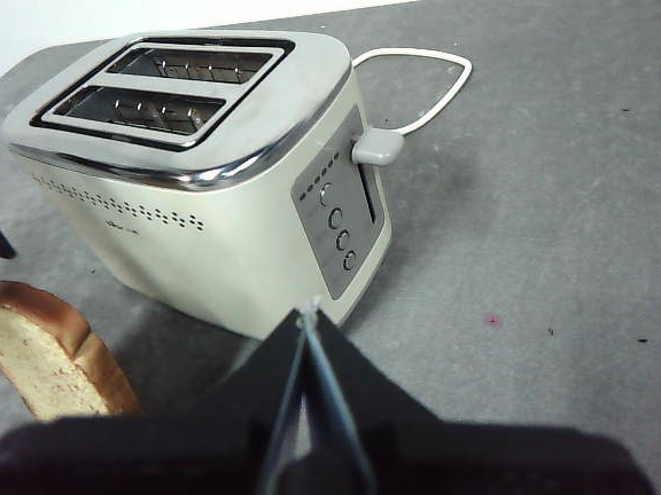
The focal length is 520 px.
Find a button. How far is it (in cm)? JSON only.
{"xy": [335, 217], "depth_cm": 32.4}
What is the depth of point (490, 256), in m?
0.399
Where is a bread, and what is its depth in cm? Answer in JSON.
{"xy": [39, 340], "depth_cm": 26.5}
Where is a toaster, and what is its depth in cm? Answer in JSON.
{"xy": [210, 157], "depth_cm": 26.8}
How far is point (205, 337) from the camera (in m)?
0.415
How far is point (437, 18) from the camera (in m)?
0.687
